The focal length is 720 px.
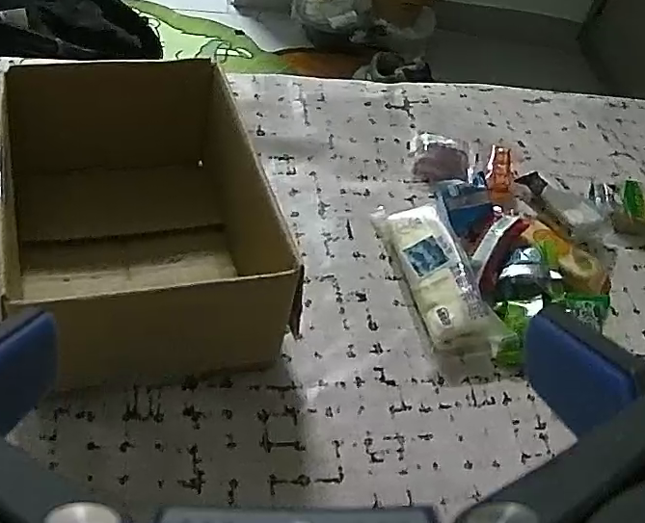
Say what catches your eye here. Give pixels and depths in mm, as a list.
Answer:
- matt brown cardboard box [147,214]: 485 mm
- printed cloth cover [495,426]: 437 mm

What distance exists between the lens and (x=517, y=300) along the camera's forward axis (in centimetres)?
50.4

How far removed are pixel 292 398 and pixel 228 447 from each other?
5.1 centimetres

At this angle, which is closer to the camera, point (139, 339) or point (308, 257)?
point (139, 339)

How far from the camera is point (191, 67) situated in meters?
0.47

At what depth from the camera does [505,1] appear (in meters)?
1.61

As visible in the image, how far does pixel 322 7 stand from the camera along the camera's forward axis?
1.37 meters

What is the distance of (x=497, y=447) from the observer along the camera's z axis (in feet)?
1.40

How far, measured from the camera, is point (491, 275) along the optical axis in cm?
50.6

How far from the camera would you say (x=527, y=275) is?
0.49m

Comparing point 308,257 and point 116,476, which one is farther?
point 308,257

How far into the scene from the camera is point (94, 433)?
38.1 cm

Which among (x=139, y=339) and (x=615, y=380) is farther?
(x=139, y=339)

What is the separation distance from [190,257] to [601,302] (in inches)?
11.77

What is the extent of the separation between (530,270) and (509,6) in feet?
4.35

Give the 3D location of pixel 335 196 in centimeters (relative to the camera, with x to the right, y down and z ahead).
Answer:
(1.0, -4.9, 54.9)

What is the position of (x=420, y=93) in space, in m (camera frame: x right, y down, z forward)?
(0.092, -0.154, 0.649)

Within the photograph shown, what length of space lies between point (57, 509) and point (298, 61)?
1.41m
